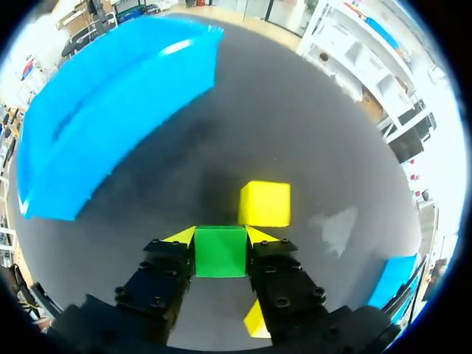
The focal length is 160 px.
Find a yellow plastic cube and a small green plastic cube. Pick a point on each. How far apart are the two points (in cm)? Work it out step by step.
Yellow plastic cube: pixel (264, 204), depth ≈ 9.7 cm
Small green plastic cube: pixel (220, 253), depth ≈ 8.2 cm
Offset across the image ≈ 3.8 cm
Depth offset = 9.7 - 8.2 = 1.5 cm
Distance = sqrt(offset across the image^2 + depth offset^2) = sqrt(3.8^2 + 1.5^2) = 4.1 cm
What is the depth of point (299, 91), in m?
0.171
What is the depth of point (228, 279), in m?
0.105
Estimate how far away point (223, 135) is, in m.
0.141
